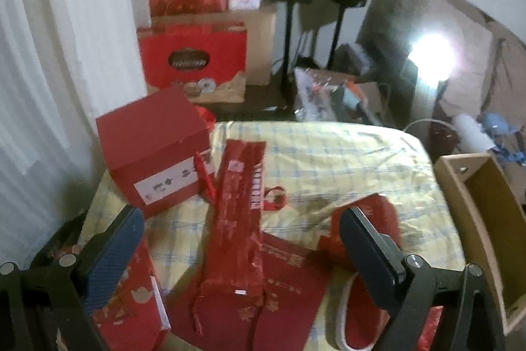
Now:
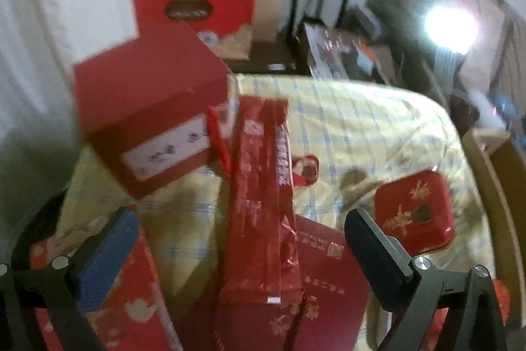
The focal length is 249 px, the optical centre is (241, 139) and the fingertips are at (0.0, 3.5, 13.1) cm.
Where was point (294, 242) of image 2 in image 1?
[259, 251]
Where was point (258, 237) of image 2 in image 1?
[232, 247]
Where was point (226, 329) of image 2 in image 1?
[203, 314]
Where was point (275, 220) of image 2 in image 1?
[245, 235]
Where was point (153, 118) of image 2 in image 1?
[155, 159]
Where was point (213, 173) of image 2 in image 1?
[203, 200]
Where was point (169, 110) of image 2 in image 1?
[167, 154]
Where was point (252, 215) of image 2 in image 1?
[228, 231]
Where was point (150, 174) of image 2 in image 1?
[154, 199]
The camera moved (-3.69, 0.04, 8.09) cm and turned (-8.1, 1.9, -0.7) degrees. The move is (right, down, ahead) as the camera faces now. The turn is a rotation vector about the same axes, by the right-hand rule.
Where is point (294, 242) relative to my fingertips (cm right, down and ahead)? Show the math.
In image 1: (259, 251)
Lens distortion: too large to triangulate
Depth by eye ≈ 20.6 cm
Right of the camera ≈ 4.8 cm
Down from the camera ≈ 9.3 cm
Offset = (right, down, depth) − fingertips = (4.8, 9.3, 20.6) − (0.0, 3.5, 13.1) = (4.8, 5.8, 7.5) cm
Between the fingers? no
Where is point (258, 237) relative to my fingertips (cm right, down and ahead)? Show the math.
In image 1: (232, 247)
Lens distortion: small
With the camera's turn undone = (232, 247) rotated by (8.1, -1.9, 0.7) degrees = (223, 207)
Disparity in x = 223 − 258 = -35 px
Pixels from centre = 223 − 241 = -18 px
Depth = (focal length × move right − pixels from centre × move ahead) ÷ disparity = (249 × (-3.69) − (-18) × 8.09) ÷ (-35) = (-918.81 − (-145.62)) ÷ (-35) = -773.19 ÷ (-35) = 22.1 cm
Right of the camera ≈ 1.6 cm
Down from the camera ≈ 9.3 cm
Offset = (right, down, depth) − fingertips = (1.6, 9.3, 22.1) − (0.0, 3.5, 13.1) = (1.6, 5.8, 9.0) cm
Between the fingers? no
